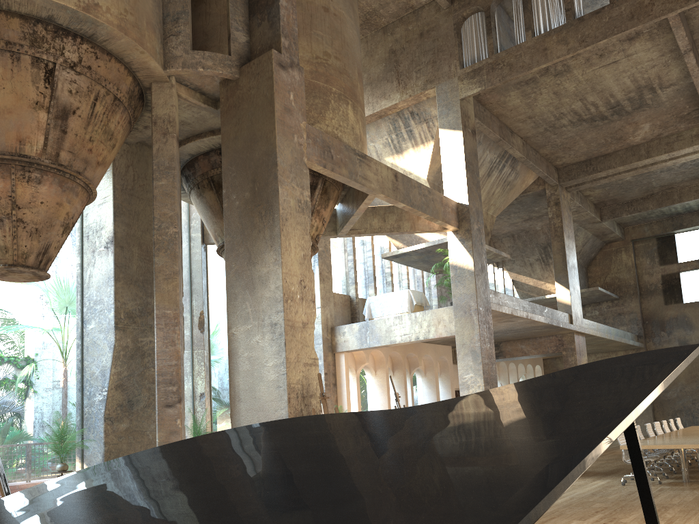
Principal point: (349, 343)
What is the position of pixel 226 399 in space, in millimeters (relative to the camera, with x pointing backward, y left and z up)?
(-54788, 11191, -5153)

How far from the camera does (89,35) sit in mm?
7326

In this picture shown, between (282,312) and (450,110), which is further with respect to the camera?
(450,110)

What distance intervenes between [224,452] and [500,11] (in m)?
20.3

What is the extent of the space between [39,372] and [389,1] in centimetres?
3717

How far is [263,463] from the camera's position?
0.97 m

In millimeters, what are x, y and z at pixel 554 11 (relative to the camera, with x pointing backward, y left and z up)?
(-13103, -4481, 7237)

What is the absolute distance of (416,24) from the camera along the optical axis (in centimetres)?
1494

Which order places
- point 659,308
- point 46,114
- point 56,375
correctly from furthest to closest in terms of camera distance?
point 56,375
point 659,308
point 46,114

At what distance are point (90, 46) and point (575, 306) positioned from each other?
1647 centimetres

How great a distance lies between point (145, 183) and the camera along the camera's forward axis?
10359 millimetres

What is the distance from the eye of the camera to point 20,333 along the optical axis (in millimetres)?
44968

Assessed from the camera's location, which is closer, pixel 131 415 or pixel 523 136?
pixel 131 415

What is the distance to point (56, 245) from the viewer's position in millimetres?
8064

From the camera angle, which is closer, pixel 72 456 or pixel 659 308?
pixel 659 308

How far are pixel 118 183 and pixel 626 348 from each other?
74.9ft

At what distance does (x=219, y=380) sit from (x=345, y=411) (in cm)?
3925

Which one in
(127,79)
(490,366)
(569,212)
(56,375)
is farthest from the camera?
(56,375)

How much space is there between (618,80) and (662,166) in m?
5.29

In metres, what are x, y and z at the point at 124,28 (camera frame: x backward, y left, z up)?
(-7.37, 2.76, 3.86)

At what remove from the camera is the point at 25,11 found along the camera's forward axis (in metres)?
6.85

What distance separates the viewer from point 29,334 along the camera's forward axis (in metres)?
41.1

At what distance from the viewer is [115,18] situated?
727cm
